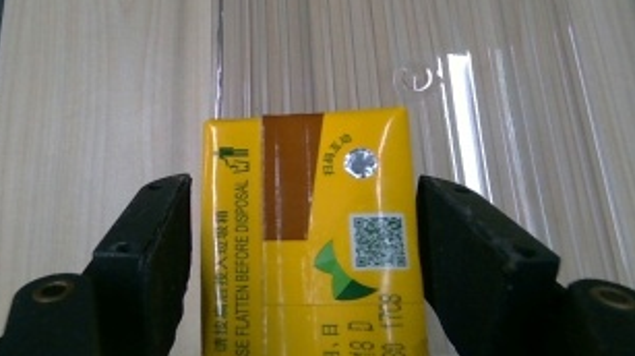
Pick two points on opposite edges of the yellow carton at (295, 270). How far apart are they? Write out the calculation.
True span ≈ 3.8 cm
Edge pixels: (200, 277), (419, 263)
Span in pixels = √((419 - 200)² + (277 - 263)²) = 219 px
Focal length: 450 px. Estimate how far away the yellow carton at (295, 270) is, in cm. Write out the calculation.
Depth = focal length · true span / span in pixels = 450 · 3.8 / 219 = 7.8 cm
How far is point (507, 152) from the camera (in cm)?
19.8
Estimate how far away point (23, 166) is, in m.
0.21
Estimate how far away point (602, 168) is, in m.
0.19
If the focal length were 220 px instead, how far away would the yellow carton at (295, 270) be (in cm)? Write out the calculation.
Depth = focal length · true span / span in pixels = 220 · 3.8 / 219 = 3.8 cm
